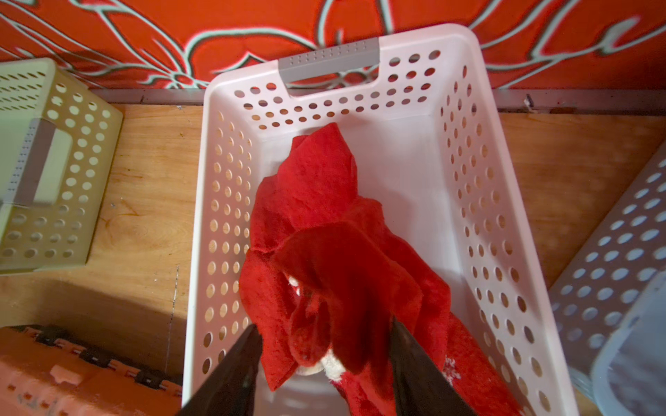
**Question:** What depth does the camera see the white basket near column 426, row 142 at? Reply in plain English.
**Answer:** Roughly 23.3 cm.

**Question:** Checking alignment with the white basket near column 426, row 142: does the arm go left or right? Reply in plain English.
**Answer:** That's right.

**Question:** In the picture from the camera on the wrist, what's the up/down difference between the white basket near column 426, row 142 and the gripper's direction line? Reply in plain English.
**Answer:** Roughly 3.4 cm up.

